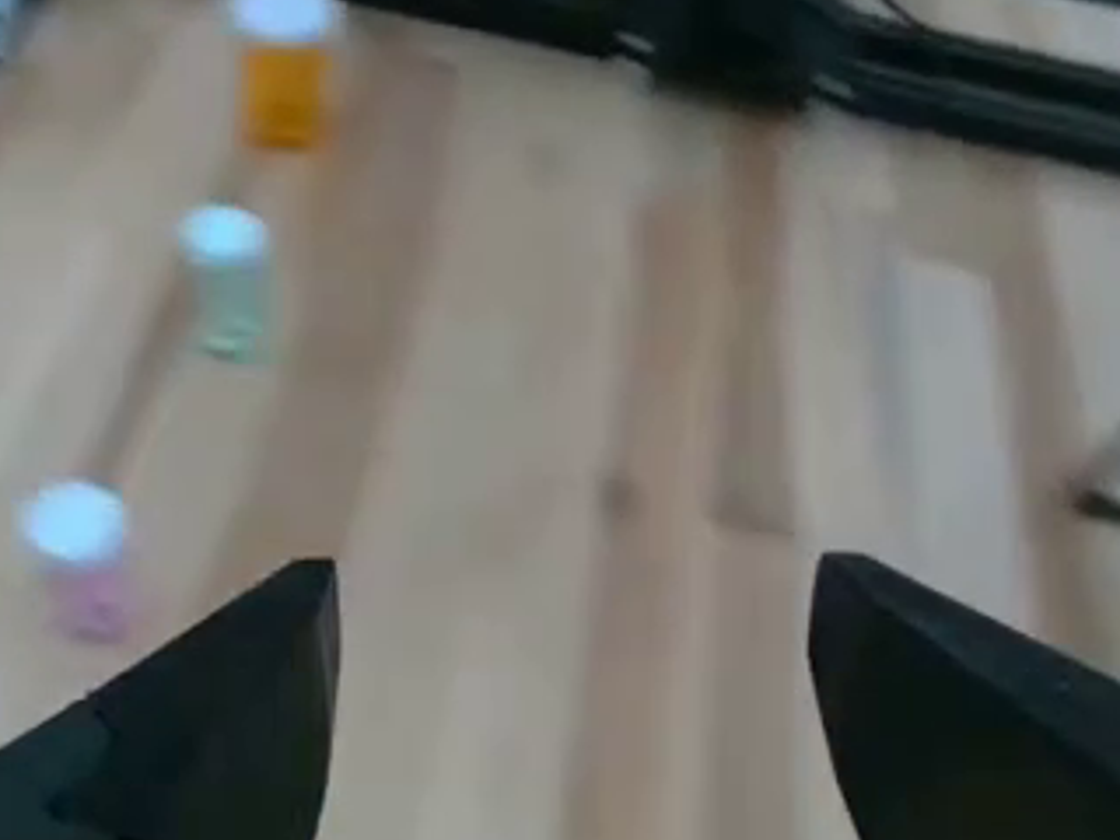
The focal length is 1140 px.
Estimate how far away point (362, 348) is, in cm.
47.5
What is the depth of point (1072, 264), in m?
0.572
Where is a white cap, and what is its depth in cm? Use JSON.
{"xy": [75, 516], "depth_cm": 33.8}
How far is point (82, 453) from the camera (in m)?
0.423
